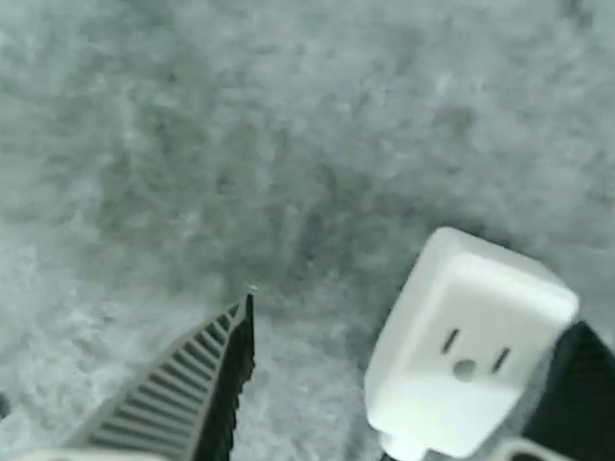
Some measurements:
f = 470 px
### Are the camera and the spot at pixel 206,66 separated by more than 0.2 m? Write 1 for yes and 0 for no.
0

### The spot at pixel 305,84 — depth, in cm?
Its depth is about 10.3 cm.

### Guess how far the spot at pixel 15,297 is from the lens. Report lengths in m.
I'd estimate 0.128 m.

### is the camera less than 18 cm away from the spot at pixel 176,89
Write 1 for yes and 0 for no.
1

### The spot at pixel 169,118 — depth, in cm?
Its depth is about 10.7 cm.

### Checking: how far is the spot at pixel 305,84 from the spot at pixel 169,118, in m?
It comes to 0.032 m.

